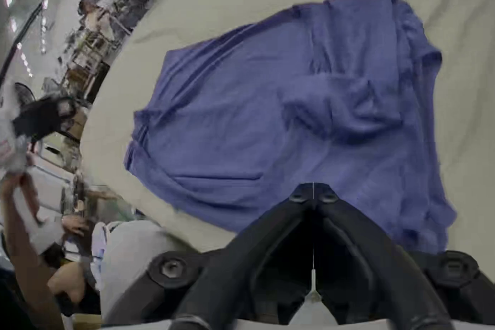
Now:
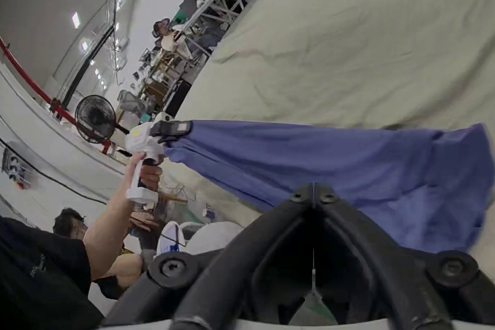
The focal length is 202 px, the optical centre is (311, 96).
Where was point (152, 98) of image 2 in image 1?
[74, 84]
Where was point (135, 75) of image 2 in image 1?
[59, 59]
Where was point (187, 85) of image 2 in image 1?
[106, 68]
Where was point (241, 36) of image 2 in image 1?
[162, 14]
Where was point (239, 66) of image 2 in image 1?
[155, 46]
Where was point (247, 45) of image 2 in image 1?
[166, 23]
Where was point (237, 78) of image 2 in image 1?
[152, 58]
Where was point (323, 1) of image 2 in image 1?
out of view
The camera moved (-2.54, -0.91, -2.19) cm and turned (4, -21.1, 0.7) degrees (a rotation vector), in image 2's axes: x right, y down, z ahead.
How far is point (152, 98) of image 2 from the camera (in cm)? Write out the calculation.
Same point in image 1: (74, 84)
Lens distortion: too large to triangulate
Depth by eye ≈ 333.3 cm
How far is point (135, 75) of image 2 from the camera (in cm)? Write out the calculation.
Same point in image 1: (59, 59)
Lens distortion: too large to triangulate
Depth by eye ≈ 453.8 cm
